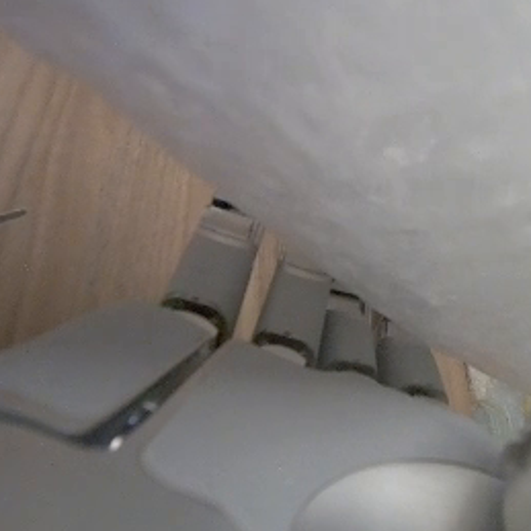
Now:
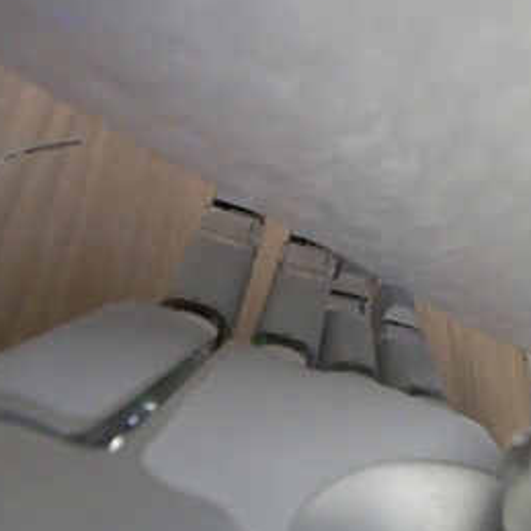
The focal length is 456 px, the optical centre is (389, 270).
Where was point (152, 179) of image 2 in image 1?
[104, 245]
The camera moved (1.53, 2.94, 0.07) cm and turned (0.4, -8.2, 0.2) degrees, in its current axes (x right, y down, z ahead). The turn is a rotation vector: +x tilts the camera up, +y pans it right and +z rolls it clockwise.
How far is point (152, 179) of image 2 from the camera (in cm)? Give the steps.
Same point in image 1: (104, 245)
Lens distortion: small, but non-square pixels can throw off triangulation
Depth ≈ 20.1 cm
